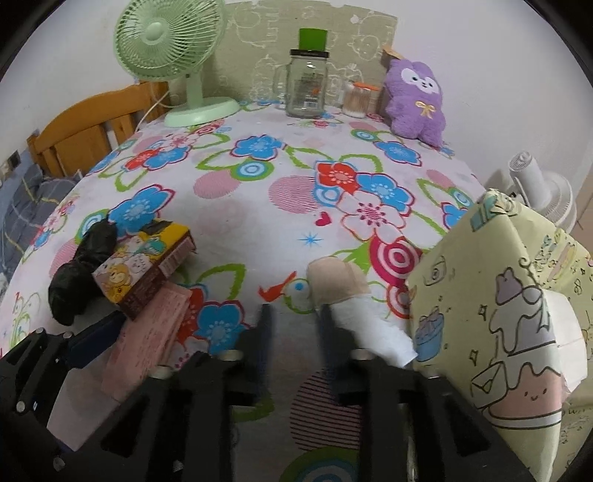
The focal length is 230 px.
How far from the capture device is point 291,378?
0.383 feet

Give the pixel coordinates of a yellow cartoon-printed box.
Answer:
(500, 315)

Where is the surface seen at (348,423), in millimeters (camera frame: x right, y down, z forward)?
(30, 95, 99)

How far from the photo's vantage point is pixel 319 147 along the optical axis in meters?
0.29

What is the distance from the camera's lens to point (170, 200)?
0.687 ft

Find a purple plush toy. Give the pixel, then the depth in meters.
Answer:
(415,100), 0.324 meters

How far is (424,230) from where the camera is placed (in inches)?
7.86

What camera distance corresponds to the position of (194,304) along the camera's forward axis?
0.463 feet

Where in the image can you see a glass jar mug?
(308, 82)

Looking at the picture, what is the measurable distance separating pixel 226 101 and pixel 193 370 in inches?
20.02

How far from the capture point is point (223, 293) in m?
0.15

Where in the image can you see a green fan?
(174, 41)

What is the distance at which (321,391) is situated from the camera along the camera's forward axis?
112mm

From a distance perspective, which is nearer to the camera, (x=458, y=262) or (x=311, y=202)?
(x=458, y=262)

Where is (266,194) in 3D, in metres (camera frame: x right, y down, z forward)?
(-0.028, -0.059, 0.218)

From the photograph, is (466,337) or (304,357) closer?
(466,337)

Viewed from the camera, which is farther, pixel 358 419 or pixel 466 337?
pixel 358 419

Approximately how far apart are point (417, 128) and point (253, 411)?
48.8 cm

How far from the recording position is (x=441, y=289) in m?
0.10

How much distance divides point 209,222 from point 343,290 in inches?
5.02

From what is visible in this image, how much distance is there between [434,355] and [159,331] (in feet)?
0.52
